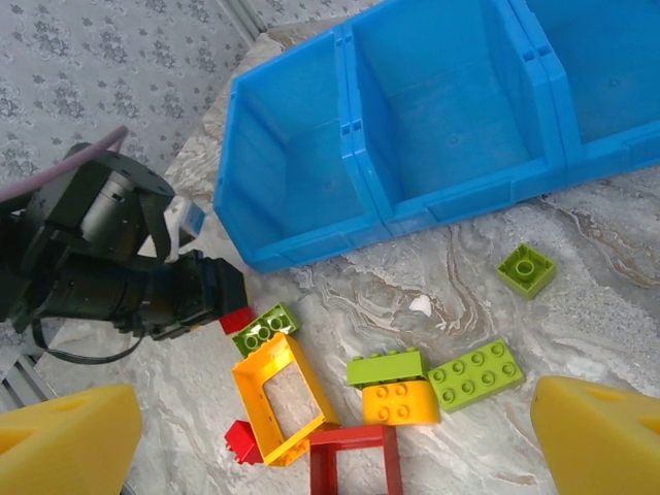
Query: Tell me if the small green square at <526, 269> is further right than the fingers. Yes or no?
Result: yes
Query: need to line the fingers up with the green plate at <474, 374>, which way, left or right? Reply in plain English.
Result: With respect to the fingers, the green plate at <474, 374> is located on the right.
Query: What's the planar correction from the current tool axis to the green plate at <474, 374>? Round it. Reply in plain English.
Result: In the end effector's frame, pointing the fingers straight at the green plate at <474, 374> calls for a shift of 0.11 m to the right and 0.14 m down.
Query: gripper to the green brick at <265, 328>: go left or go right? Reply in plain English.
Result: Horizontally, the green brick at <265, 328> is offset from the gripper to the left.
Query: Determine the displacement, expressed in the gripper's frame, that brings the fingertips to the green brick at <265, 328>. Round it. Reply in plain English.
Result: In the gripper's own frame, the offset from the fingertips to the green brick at <265, 328> is 0.07 m to the left, 0.17 m down and 0.26 m forward.
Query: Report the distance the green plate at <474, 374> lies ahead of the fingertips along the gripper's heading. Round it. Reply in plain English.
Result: The forward offset of the green plate at <474, 374> from the gripper's fingertips along the gripper's axis is 0.16 m.
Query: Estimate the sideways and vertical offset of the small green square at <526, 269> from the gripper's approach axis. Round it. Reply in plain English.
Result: Aligning the claw with the small green square at <526, 269> in the gripper's frame takes 0.16 m to the right and 0.08 m down.
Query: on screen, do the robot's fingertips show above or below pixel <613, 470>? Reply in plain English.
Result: The robot's fingertips appear above pixel <613, 470> in the picture.
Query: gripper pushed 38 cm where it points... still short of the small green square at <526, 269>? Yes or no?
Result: no
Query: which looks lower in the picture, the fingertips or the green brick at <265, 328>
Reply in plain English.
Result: In the picture, the fingertips appear lower than the green brick at <265, 328>.
